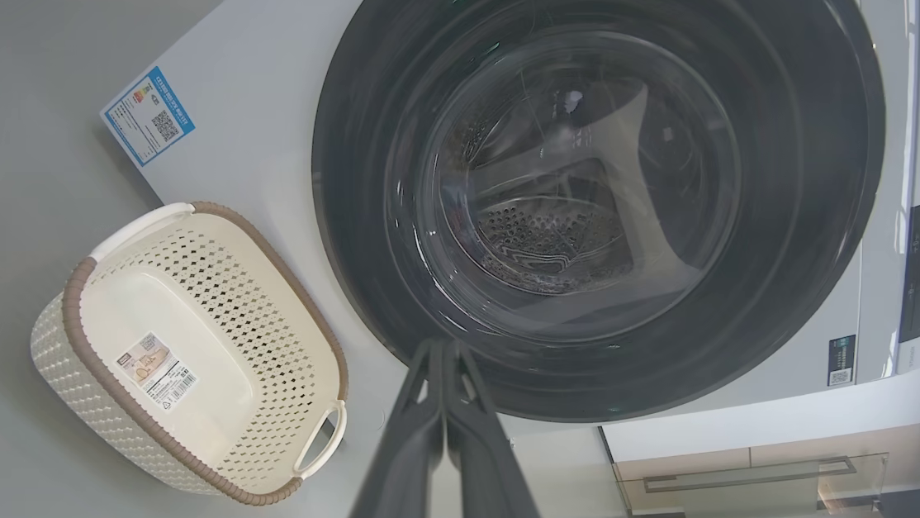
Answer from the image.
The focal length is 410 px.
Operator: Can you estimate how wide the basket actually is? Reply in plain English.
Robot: It measures about 27.8 cm.
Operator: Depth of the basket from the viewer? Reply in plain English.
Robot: I'd estimate 44.3 cm.
